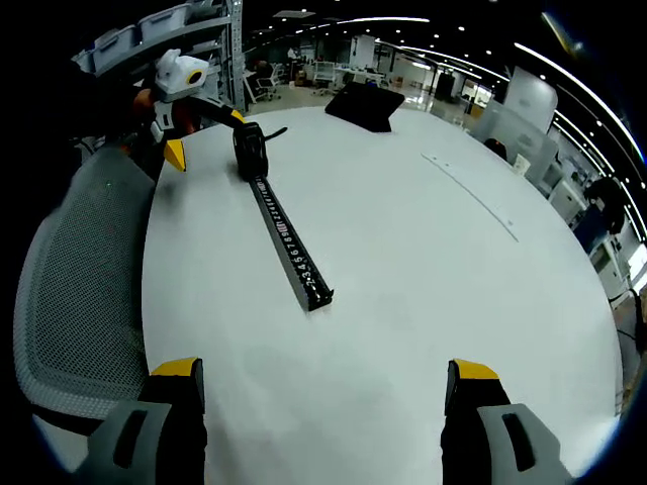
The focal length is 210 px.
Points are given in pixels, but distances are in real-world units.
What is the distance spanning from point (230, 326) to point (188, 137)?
59.9 cm

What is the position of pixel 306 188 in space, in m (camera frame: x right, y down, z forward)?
(-0.027, -0.097, 0.299)

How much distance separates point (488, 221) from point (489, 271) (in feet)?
0.40

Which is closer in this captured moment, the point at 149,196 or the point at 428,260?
the point at 428,260

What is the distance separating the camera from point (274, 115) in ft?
1.78

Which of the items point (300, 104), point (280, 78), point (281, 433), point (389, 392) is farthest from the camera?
point (280, 78)

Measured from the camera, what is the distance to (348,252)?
237 millimetres

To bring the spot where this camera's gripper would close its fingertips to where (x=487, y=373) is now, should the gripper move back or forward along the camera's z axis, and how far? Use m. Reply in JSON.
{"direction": "back", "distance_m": 0.051}

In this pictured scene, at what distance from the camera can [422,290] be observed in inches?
8.43

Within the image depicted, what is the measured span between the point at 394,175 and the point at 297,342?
30.6 cm

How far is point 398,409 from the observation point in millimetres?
143

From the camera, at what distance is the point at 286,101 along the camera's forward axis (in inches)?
114.93

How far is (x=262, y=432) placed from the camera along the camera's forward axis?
0.12 metres

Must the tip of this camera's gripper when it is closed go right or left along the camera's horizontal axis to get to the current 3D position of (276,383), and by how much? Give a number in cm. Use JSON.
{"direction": "left", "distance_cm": 4.5}

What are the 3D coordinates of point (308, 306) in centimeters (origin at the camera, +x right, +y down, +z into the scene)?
(-1.5, 4.6, 19.0)

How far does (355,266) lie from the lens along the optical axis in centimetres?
22.7

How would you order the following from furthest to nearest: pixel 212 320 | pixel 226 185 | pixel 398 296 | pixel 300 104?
pixel 300 104
pixel 226 185
pixel 398 296
pixel 212 320

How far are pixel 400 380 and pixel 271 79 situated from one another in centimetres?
491.6

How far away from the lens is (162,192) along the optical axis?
0.30m

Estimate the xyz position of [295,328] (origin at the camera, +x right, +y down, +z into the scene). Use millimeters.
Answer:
(-27, 66, 183)

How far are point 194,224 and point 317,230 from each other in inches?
6.61

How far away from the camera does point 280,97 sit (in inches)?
123.42

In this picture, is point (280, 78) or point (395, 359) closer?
point (395, 359)

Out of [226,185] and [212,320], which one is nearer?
[212,320]

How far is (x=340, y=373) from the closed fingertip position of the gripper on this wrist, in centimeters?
5.4

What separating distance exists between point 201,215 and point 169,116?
0.16 meters

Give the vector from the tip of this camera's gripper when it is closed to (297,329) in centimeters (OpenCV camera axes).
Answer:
(-2.9, 0.5, 5.7)
